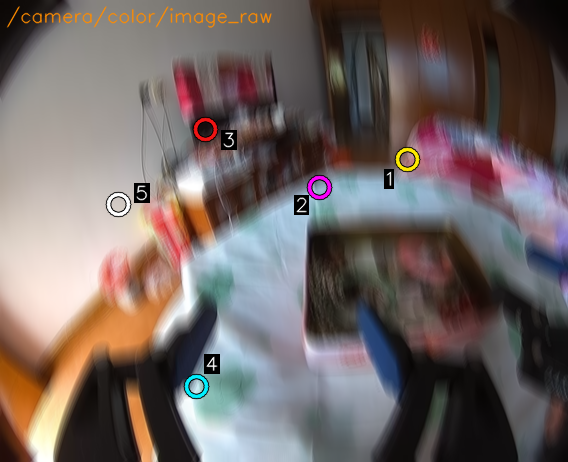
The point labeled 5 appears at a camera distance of 1.000 m.
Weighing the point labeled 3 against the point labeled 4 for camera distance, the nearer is the point labeled 4.
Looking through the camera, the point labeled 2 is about 0.405 m away.
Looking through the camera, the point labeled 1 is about 0.899 m away.
